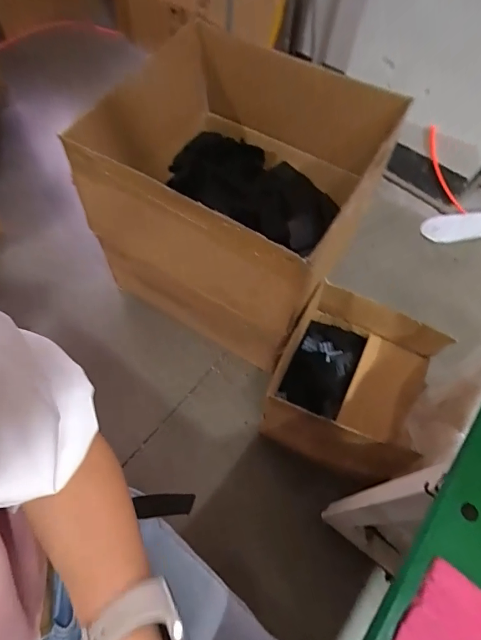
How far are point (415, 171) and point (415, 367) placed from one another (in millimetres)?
678

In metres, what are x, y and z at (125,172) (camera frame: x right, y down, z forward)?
(-0.208, -0.266, 0.761)

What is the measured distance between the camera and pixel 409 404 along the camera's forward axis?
2.885ft

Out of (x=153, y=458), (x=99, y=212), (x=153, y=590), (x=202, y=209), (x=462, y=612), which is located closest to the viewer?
(x=153, y=590)

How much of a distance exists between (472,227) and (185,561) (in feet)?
4.25

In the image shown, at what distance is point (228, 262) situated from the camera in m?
0.88

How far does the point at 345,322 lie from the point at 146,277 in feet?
1.72

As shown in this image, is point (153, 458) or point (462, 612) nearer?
point (462, 612)

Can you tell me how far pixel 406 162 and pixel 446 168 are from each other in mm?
123

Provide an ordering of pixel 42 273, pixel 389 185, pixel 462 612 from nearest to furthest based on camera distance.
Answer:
1. pixel 462 612
2. pixel 389 185
3. pixel 42 273

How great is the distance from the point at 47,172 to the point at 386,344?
1.48 m

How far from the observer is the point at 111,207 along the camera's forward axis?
2.860ft

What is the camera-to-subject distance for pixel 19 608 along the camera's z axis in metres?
0.28

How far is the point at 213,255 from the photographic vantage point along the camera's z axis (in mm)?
888

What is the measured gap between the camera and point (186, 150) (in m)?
1.11

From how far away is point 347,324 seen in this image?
106.6 cm

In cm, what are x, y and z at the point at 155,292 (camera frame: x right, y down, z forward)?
(-23.5, -7.4, 115.2)

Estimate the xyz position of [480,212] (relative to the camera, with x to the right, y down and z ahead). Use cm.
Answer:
(77.9, -34.8, 138.0)

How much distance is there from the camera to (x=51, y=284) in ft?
5.05

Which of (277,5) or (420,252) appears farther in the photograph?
(420,252)

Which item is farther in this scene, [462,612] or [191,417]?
[191,417]

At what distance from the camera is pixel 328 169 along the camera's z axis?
1.20 metres

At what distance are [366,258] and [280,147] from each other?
49.8 centimetres
